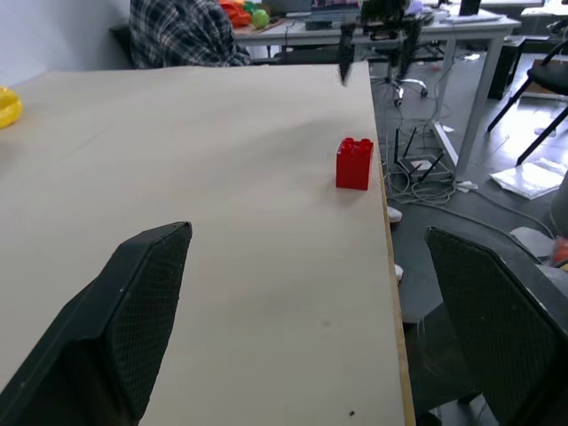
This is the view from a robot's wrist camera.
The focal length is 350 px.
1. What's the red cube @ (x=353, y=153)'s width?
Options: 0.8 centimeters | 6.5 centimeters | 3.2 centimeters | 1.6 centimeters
3.2 centimeters
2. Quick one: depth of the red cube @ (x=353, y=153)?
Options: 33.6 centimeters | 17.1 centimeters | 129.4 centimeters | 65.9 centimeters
33.6 centimeters
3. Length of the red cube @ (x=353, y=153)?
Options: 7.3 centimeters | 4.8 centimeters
4.8 centimeters
